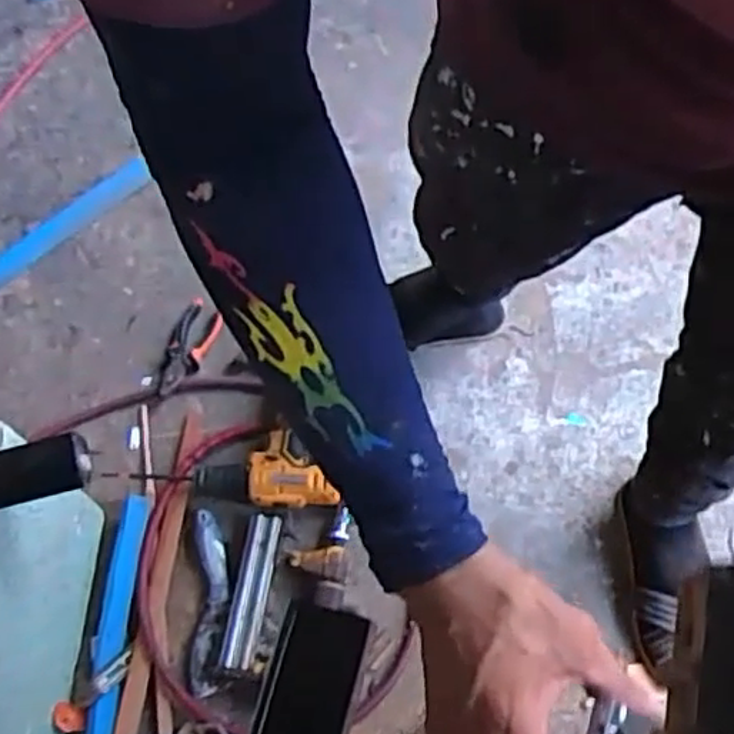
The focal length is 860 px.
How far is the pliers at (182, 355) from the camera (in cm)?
122.4
